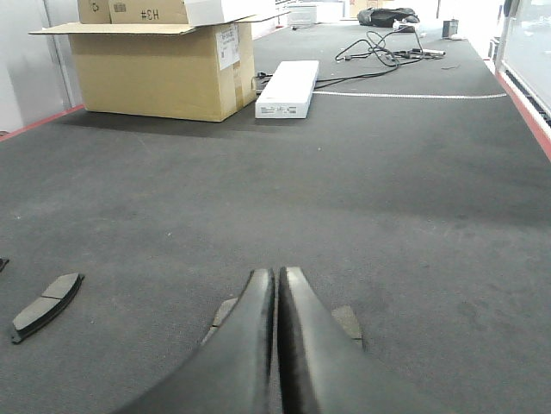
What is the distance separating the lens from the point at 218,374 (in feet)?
0.238

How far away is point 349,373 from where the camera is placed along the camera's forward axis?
0.072 metres

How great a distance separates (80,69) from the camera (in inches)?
48.05

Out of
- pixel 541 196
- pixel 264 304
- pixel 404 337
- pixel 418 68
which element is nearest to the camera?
pixel 264 304

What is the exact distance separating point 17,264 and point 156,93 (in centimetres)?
68.3

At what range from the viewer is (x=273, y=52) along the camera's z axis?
2.281 m

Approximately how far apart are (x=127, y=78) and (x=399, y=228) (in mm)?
883

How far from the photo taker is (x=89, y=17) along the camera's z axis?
1190 millimetres

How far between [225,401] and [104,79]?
4.230 ft

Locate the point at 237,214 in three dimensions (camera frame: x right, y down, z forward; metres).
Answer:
(-0.062, 0.036, 0.705)

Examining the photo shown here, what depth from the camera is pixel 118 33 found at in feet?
3.278

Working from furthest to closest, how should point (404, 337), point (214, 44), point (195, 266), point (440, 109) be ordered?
point (440, 109) → point (214, 44) → point (195, 266) → point (404, 337)

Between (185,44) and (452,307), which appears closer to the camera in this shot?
(452,307)

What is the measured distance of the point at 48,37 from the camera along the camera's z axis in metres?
1.287

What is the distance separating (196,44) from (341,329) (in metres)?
1.073

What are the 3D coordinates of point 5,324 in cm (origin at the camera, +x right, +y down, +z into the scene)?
(-31.4, 15.4, 49.9)

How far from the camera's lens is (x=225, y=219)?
27.15 inches

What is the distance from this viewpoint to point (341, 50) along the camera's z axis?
2150mm

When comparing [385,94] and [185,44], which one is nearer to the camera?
[185,44]

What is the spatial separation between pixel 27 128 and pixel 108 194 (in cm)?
60.0

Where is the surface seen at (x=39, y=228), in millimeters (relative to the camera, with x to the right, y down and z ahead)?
(-381, 57, 693)

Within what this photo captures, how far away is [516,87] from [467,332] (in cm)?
114.7

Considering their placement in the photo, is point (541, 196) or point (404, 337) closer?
point (404, 337)
